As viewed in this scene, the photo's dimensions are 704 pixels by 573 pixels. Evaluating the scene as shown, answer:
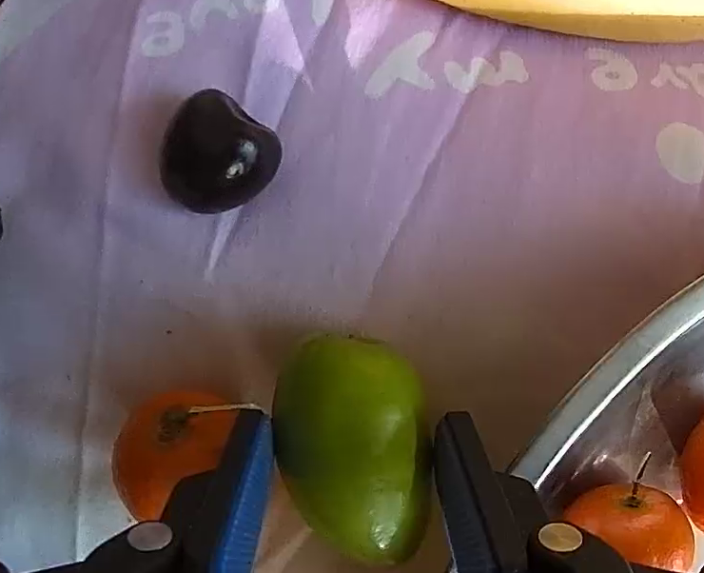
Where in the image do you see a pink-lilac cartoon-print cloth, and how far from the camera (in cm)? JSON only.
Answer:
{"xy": [434, 193], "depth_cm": 14.7}

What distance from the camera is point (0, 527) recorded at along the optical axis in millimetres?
145

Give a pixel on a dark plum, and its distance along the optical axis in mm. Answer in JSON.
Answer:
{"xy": [220, 165], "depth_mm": 132}

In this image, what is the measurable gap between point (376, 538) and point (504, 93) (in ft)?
0.382

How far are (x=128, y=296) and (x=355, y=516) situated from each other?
8.2cm

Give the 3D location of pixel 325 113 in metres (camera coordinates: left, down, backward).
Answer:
(0.007, -0.045, -0.149)

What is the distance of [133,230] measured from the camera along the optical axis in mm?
149

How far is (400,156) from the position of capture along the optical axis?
14.8cm

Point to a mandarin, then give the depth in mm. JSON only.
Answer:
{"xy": [163, 445], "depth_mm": 121}

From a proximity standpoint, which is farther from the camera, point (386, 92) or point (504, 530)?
point (386, 92)

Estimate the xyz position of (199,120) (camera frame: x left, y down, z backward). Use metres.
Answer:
(0.036, -0.039, -0.130)

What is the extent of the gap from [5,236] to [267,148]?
0.087 metres

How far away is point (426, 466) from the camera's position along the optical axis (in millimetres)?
121

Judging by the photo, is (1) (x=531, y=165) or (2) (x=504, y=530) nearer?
(2) (x=504, y=530)

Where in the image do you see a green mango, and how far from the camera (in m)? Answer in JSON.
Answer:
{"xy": [353, 445], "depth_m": 0.116}

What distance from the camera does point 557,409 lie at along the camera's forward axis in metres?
0.114

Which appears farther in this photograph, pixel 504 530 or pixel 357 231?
pixel 357 231

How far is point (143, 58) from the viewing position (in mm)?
151

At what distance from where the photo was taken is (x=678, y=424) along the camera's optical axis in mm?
140

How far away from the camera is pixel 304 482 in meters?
0.120

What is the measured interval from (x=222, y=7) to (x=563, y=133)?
10.2cm
